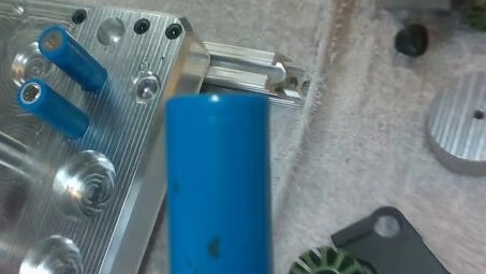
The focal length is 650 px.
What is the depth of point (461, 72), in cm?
36.0
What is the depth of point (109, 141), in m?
0.36
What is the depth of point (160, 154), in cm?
36.3
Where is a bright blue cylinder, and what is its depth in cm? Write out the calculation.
Position in the image: (37, 98)
Edge pixels: (22, 87), (86, 129)
Apparent size = √((86 - 22)² + (129 - 87)²) = 77 px
Actual size ≈ 4.3 cm
Depth = focal length × actual size / apparent size = 650 × 4.3 / 77 = 36.3 cm
